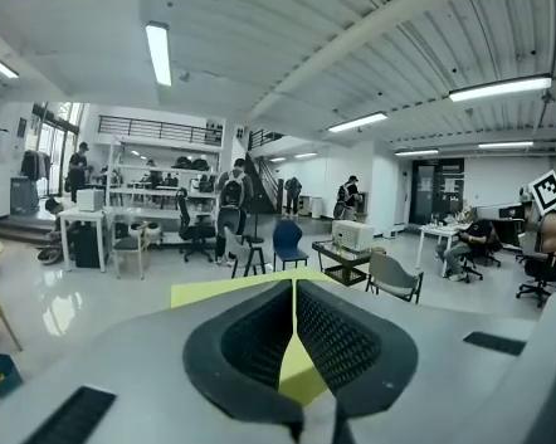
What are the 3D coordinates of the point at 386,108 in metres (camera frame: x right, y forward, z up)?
(2.388, 3.324, 2.432)

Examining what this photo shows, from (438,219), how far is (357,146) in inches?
143.47

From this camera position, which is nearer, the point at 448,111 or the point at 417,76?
the point at 417,76

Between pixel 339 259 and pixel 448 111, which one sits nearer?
pixel 339 259

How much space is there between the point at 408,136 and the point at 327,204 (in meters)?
3.80

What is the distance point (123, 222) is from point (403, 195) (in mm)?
9076

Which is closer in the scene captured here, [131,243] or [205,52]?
[205,52]

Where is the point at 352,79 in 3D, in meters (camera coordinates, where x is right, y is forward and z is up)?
(1.229, 2.474, 2.333)

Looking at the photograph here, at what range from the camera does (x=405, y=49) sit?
1.50 meters

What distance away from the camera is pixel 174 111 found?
3676mm

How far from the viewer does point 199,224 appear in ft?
12.47

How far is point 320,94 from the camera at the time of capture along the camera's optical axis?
3.17 m

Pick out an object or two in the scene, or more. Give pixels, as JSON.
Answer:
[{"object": "tablecloth", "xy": [220, 291]}]

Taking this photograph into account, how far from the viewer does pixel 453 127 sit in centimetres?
340.3

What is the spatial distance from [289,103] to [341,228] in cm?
311.6

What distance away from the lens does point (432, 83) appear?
202.7 centimetres

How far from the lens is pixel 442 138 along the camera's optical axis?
426.7 cm

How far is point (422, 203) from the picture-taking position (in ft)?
21.38
